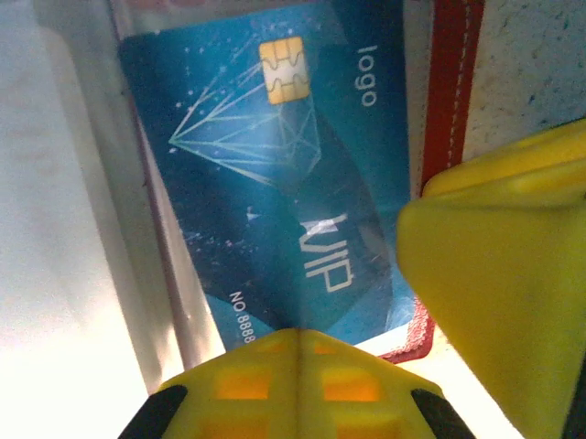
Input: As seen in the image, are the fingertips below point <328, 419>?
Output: no
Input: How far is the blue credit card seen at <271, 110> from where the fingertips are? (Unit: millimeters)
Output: 61 millimeters
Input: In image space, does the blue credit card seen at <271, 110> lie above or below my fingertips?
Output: above
